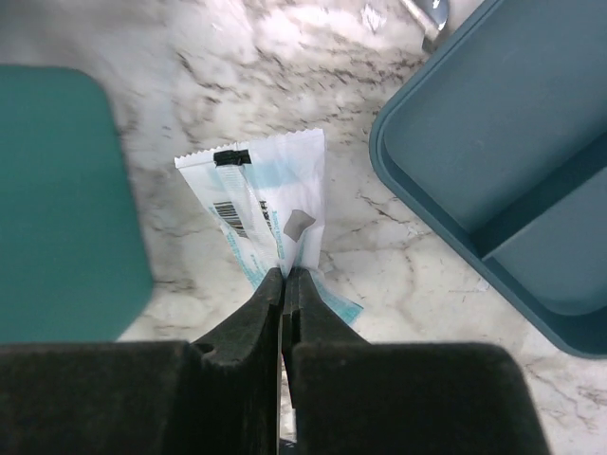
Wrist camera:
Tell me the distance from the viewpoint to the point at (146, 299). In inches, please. 9.0 inches.
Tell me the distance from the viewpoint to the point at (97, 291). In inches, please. 7.2 inches.
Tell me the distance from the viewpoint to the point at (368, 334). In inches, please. 8.7 inches.
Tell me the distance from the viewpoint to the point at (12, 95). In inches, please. 5.5 inches.
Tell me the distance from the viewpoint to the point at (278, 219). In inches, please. 5.0 inches.
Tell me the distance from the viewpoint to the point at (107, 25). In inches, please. 7.1 inches.
